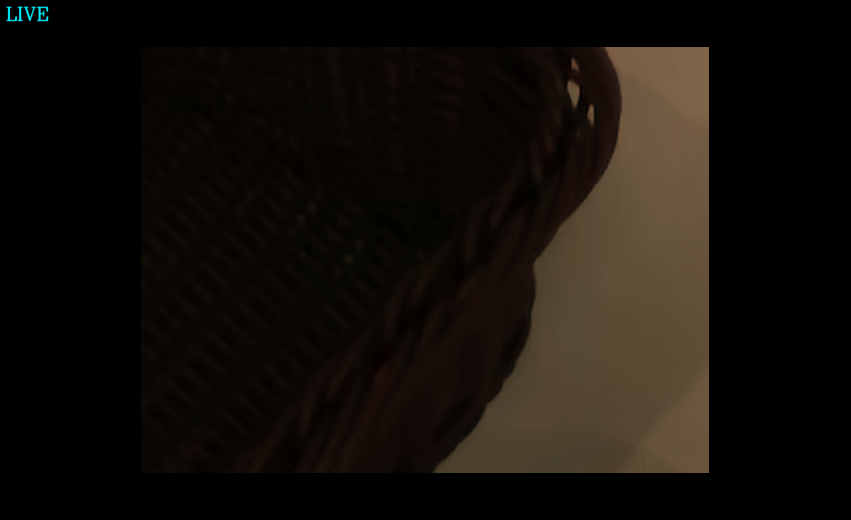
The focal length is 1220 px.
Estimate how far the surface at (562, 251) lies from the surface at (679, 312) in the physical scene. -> Roughly 0.047 m.
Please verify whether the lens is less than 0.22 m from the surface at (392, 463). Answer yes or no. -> No.
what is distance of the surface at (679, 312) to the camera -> Roughly 0.416 m.
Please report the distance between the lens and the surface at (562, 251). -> Roughly 0.435 m.
